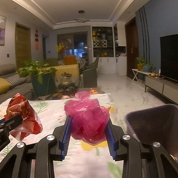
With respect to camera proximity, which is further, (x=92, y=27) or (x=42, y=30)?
(x=92, y=27)

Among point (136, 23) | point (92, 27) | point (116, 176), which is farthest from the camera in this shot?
point (92, 27)

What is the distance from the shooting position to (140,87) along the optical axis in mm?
2501

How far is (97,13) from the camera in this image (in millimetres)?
3203

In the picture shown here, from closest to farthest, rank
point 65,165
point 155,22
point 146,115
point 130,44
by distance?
point 65,165
point 146,115
point 155,22
point 130,44

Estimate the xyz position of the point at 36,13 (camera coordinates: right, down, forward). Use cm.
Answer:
(-166.3, -244.6, 233.5)

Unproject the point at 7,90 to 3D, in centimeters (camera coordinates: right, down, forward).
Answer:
(-139.3, 1.2, 137.5)

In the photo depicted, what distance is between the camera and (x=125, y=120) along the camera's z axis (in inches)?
10.46

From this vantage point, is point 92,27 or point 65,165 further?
point 92,27

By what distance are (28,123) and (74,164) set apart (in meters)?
0.125

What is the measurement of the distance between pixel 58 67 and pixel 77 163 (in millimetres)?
2189

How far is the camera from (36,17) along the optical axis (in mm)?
2557

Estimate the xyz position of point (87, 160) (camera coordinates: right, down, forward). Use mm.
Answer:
(-3, 151, 181)

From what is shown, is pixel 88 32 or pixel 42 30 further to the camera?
pixel 88 32

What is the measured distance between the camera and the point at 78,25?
13.652 ft

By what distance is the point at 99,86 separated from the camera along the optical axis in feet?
9.203

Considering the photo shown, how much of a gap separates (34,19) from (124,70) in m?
4.091

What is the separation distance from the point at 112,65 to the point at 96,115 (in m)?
4.882

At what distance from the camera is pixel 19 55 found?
2.468 metres

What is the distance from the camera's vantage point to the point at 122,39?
388.6 cm

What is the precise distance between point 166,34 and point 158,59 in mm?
681

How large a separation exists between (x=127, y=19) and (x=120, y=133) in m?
4.531

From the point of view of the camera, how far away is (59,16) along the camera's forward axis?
10.537ft
